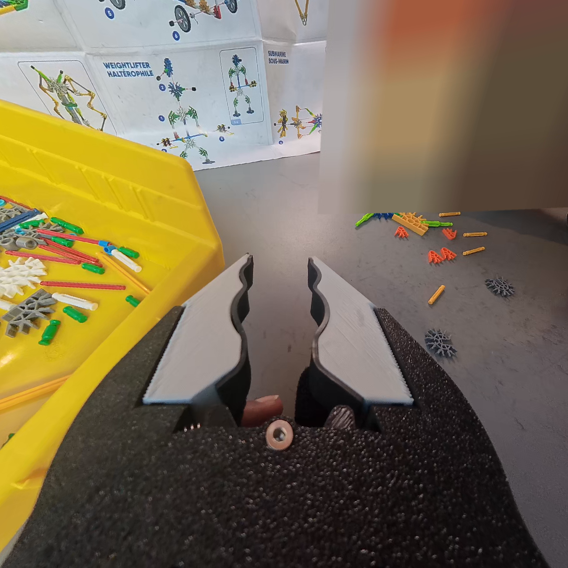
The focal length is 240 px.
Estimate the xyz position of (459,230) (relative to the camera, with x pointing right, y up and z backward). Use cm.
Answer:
(19.4, 5.9, -26.4)

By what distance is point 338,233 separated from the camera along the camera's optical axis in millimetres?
253

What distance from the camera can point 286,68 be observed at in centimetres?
32.4

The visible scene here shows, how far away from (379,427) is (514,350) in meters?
0.203

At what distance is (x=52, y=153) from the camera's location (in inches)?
6.52

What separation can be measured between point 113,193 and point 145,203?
0.087 feet

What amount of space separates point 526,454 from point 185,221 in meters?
0.261

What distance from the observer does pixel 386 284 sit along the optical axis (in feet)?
0.712

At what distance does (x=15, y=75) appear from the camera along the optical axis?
0.765 feet

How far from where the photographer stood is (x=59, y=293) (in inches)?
7.15

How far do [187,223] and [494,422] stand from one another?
0.242 meters

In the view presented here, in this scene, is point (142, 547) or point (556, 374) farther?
point (556, 374)

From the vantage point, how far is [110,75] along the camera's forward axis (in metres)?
0.253

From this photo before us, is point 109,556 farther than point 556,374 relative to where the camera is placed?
No

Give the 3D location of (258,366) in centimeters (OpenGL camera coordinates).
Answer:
(-1.8, -5.8, -16.9)

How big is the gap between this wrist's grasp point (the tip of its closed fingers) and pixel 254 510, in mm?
123

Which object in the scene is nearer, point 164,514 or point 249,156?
point 164,514

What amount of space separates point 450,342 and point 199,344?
0.194 m

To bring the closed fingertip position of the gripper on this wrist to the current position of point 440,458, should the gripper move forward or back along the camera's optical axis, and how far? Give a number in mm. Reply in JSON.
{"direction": "back", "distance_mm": 101}

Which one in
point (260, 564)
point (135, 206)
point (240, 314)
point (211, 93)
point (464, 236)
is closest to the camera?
point (260, 564)

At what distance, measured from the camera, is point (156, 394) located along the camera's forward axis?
6.4cm

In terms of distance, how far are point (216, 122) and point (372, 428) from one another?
1.239 ft

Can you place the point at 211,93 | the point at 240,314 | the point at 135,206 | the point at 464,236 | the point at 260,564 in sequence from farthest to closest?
the point at 211,93 → the point at 464,236 → the point at 135,206 → the point at 240,314 → the point at 260,564

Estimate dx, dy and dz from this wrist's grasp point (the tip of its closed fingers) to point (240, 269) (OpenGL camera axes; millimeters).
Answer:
(-22, -7, 34)

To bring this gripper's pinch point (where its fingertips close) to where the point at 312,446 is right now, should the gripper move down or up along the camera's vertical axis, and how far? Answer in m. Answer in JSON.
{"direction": "down", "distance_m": 0.049}

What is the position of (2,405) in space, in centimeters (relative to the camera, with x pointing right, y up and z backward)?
(-16.4, -7.1, -13.9)

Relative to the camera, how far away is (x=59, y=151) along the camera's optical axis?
0.162m
